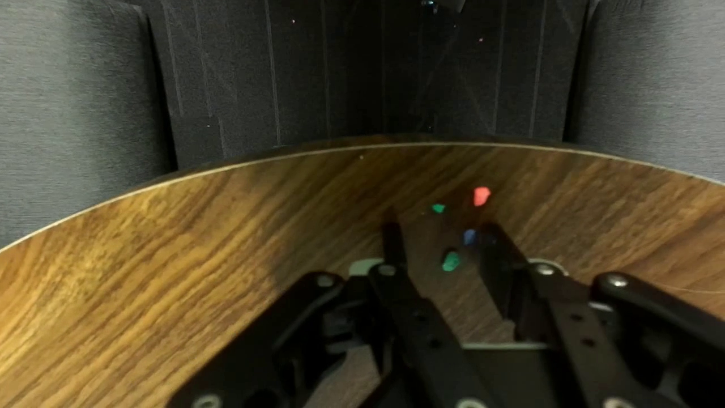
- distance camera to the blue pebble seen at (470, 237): 169 mm
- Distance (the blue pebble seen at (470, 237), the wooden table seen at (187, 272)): 118 mm
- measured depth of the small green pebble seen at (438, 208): 165 mm
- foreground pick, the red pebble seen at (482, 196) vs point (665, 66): the red pebble seen at (482, 196)
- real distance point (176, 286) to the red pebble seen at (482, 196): 131 mm
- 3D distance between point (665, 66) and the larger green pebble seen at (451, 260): 883 mm
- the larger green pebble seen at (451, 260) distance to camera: 171 mm
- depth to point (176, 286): 175 mm
